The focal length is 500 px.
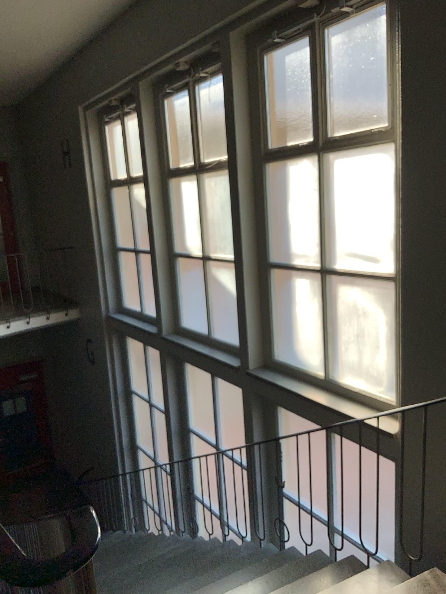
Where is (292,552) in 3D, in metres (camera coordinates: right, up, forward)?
(0.51, -1.92, 3.74)

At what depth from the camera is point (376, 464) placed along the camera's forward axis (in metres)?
3.47

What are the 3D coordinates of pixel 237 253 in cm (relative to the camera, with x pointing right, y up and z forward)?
(11, 35, 413)

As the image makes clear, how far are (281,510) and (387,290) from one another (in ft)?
7.83

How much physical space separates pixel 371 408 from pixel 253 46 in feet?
9.13

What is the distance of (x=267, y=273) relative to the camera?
4.15 metres

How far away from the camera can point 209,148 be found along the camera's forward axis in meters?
4.88

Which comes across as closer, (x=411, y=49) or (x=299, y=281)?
(x=411, y=49)

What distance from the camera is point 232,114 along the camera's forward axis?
3.99 meters

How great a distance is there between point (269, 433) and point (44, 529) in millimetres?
2071

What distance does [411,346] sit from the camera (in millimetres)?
2750

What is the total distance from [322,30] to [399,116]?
3.57ft

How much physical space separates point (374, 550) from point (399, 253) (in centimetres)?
212

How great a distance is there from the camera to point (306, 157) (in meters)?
3.62

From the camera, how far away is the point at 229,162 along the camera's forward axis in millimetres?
4051

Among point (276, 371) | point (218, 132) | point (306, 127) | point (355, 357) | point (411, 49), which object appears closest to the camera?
point (411, 49)

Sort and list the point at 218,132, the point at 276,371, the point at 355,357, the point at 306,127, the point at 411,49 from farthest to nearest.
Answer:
the point at 218,132 > the point at 276,371 > the point at 306,127 > the point at 355,357 > the point at 411,49

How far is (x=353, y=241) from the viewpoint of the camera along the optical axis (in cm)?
334

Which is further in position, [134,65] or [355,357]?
[134,65]

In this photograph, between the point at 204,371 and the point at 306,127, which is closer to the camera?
the point at 306,127

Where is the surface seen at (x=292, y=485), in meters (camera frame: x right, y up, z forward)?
(0.59, -1.63, 4.29)

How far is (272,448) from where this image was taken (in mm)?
4438

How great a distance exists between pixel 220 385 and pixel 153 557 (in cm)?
161
